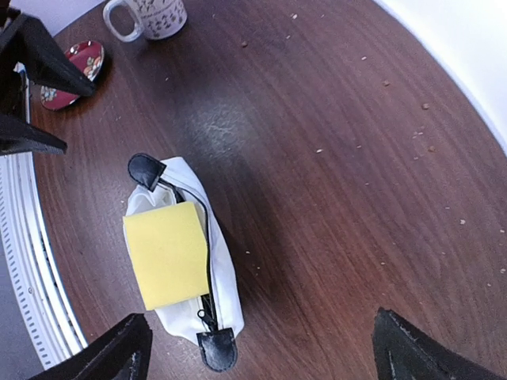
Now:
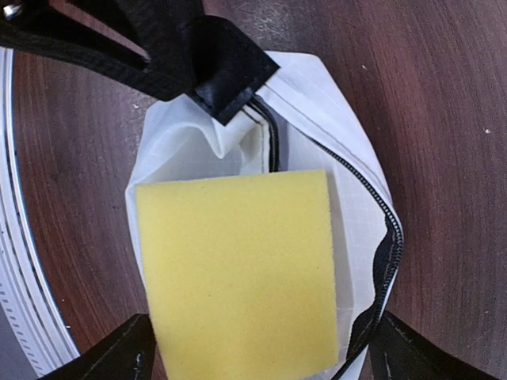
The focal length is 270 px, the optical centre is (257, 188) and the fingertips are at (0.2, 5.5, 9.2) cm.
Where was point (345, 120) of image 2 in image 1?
[193, 179]
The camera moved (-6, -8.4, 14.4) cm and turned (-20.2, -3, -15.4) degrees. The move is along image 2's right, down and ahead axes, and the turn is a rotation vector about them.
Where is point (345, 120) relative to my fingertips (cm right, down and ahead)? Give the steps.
Same point in image 1: (193, 179)
Lens distortion: small
Without the rotation = (193, 179) rotated by (20.2, 3, 15.4) degrees = (221, 63)
Shift in x = 221 - 345 = -124 px
Pixels from centre = 221 - 257 = -36 px
Depth = (focal length × move right - pixels from centre × move ahead) / shift = (270 × (-6) - (-36) × 14.4) / (-124) = (-1620 - (-518.4)) / (-124) = -1101.6 / (-124) = 8.9 cm
Right of the camera ≈ 3.1 cm
Down from the camera ≈ -2.4 cm
Offset = (right, down, depth) - fingertips = (3.1, -2.4, 8.9) - (0.2, 5.5, 9.2) = (2.9, -7.9, -0.3) cm
Would closing now pinch that exact spot? no
